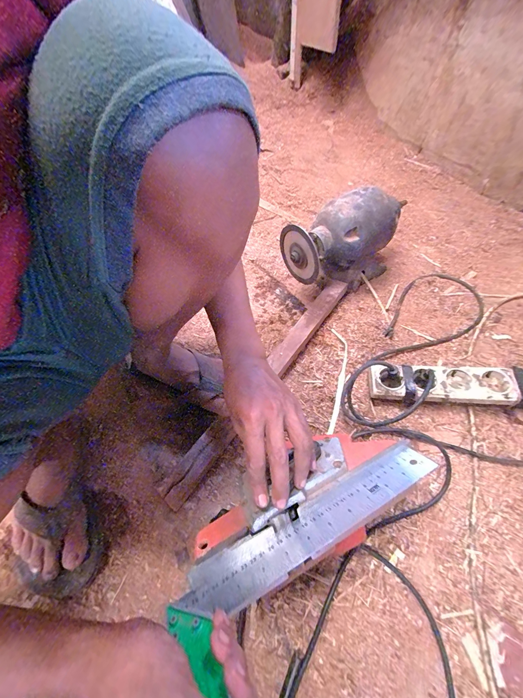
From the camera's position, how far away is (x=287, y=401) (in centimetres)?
32.0

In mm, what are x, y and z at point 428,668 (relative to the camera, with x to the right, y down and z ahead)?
(197, 378, 338)

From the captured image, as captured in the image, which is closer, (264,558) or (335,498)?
(264,558)

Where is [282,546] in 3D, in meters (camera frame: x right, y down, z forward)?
(0.021, 0.199, 0.288)

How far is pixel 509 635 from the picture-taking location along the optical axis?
34.5cm

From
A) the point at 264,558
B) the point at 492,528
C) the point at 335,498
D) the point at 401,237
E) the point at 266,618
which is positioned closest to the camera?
the point at 264,558

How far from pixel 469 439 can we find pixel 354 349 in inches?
9.64

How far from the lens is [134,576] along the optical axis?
0.41m

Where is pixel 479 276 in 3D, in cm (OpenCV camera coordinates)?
(56.0, -18.5, 73.2)

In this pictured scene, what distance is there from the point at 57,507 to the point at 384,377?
1.861 feet

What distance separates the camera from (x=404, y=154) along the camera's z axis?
121.9cm

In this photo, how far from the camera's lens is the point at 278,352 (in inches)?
22.52

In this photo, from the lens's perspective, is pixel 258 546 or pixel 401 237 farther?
pixel 401 237

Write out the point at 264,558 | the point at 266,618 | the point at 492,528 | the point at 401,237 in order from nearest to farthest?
the point at 264,558
the point at 266,618
the point at 492,528
the point at 401,237

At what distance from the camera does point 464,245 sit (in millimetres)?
811

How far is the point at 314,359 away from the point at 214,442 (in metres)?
0.25

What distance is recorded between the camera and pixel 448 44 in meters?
1.15

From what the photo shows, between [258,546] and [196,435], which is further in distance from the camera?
[196,435]

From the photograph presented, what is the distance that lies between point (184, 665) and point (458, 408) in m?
0.52

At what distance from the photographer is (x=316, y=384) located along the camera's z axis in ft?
1.81

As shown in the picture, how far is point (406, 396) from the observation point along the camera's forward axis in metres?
0.50

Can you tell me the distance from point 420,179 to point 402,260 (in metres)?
0.53

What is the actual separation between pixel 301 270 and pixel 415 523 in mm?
479
